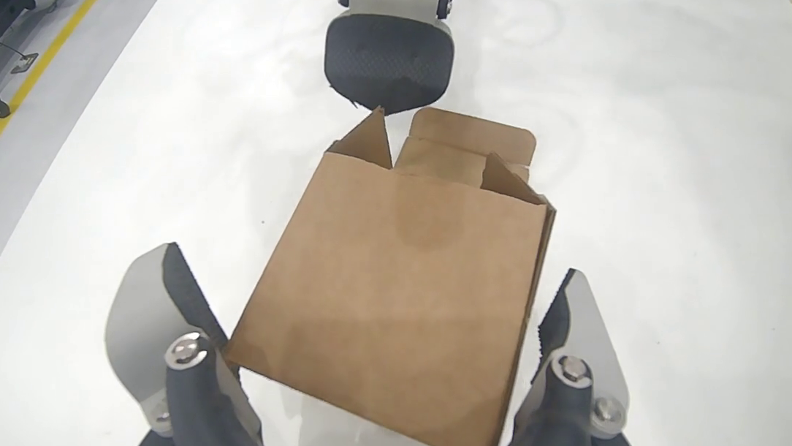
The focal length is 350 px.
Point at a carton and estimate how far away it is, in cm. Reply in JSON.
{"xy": [406, 281], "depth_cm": 9.7}
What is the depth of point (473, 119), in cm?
21.3
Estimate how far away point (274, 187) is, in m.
0.22
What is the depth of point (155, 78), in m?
0.28
